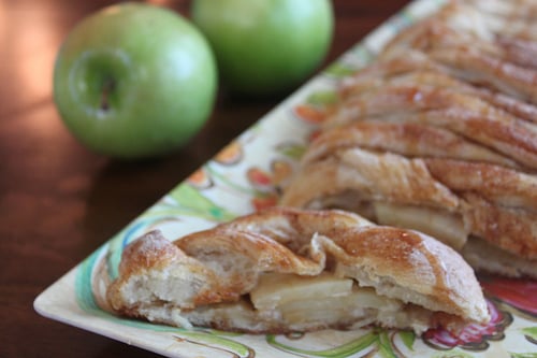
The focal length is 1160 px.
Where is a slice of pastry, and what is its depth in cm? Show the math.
Pixel: (298, 275)
Edge pixels: (120, 275), (475, 278)
Span in pixels = sqrt((475 - 120)^2 + (278 - 275)^2) = 355 px
Real span: about 12.5 cm
Depth = focal length * real span / span in pixels = 1160 * 12.5 / 355 = 40.8 cm
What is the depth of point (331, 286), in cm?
40.6
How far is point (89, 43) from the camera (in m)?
0.525
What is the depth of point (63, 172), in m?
0.545
